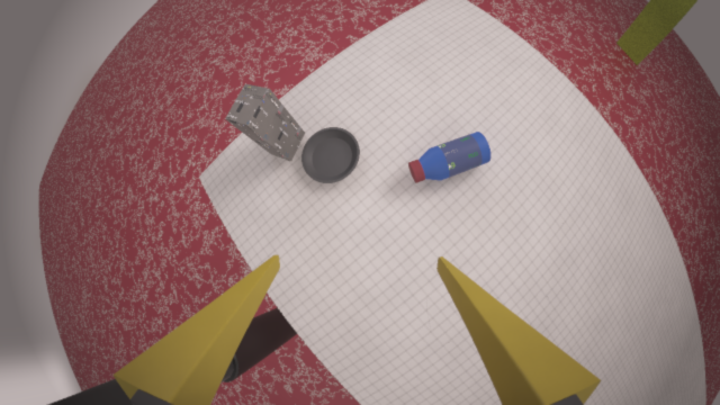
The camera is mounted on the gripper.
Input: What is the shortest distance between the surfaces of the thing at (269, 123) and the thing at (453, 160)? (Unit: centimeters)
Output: 17 cm
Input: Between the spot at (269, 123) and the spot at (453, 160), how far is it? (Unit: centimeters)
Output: 24 cm
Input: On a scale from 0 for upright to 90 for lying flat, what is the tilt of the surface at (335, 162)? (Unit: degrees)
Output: 90 degrees
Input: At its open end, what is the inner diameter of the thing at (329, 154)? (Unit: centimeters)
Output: 8 cm
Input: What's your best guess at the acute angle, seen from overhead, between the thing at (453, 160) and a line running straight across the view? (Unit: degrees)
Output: 19 degrees
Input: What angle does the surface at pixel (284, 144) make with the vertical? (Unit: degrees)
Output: 0 degrees
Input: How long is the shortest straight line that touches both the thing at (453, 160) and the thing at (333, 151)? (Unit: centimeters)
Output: 7 cm
